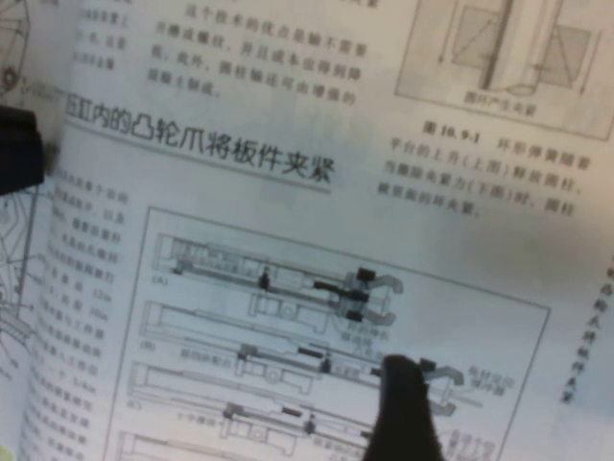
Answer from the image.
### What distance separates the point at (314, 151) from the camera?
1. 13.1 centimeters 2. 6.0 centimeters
1.

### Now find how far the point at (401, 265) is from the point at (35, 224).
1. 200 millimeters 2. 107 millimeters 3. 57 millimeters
2.

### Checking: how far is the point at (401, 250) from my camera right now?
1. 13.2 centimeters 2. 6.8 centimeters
1.

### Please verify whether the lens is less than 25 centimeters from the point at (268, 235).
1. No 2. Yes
2.

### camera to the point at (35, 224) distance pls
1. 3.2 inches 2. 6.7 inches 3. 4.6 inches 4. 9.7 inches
2.

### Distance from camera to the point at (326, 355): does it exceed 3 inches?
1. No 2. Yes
2.

